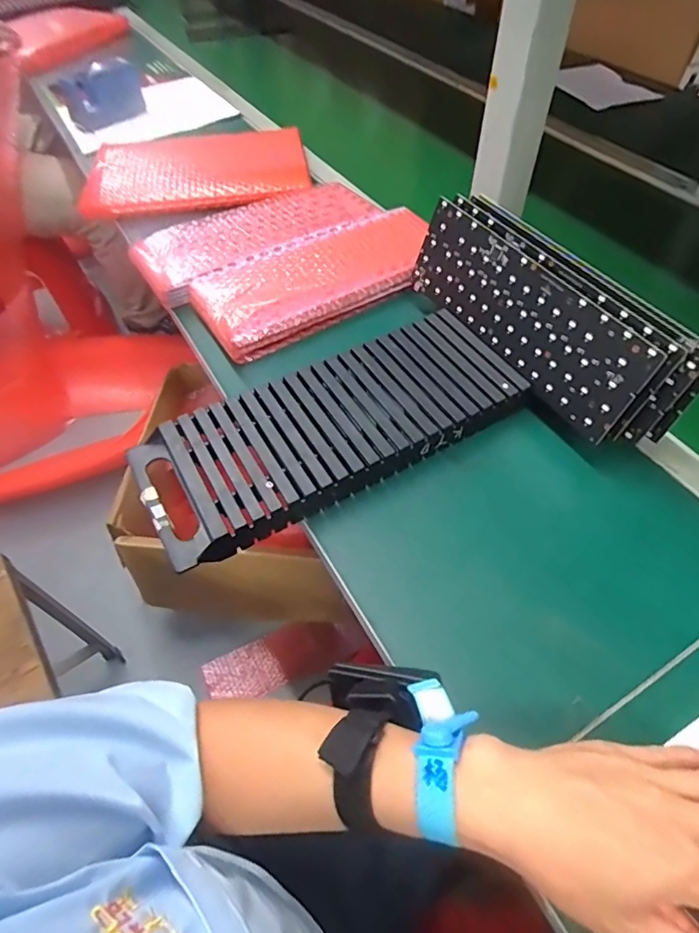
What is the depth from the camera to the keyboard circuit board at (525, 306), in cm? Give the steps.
Edges: (425, 237), (632, 403)
Physical size across the line of sight ≈ 25.0 cm
Apparent size = √((632 − 425)² + (403 − 237)²) = 265 px
Focal length ≈ 510 px
Depth = focal length × physical size / apparent size = 510 × 25.0 / 265 = 48.1 cm
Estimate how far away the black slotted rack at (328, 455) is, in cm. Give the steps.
Edges: (151, 517), (490, 348)
Physical size across the line of sight ≈ 34.5 cm
Apparent size = √((490 − 151)² + (517 − 348)²) = 379 px
Depth = focal length × physical size / apparent size = 510 × 34.5 / 379 = 46.4 cm
